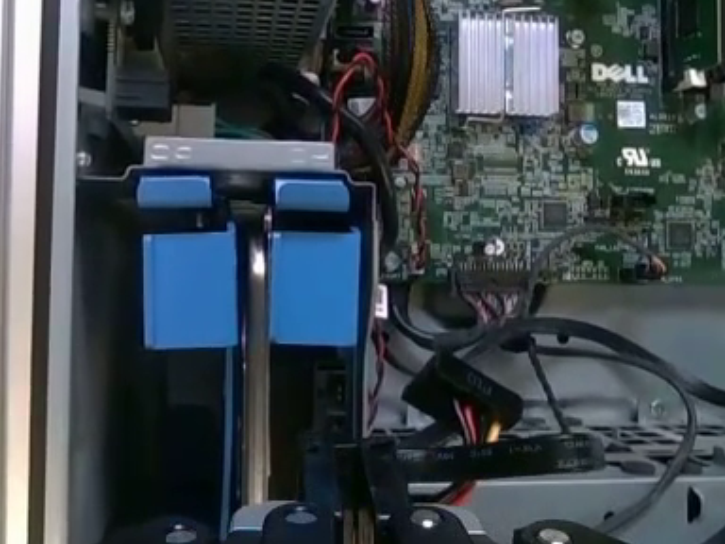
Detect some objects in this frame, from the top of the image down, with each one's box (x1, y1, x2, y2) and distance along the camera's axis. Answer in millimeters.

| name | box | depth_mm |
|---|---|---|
| silver heatsink | [455, 13, 561, 117] | 317 |
| red wire | [330, 53, 429, 266] | 315 |
| black cable | [519, 225, 663, 314] | 317 |
| black cable | [389, 285, 487, 353] | 311 |
| black cable | [536, 346, 699, 533] | 239 |

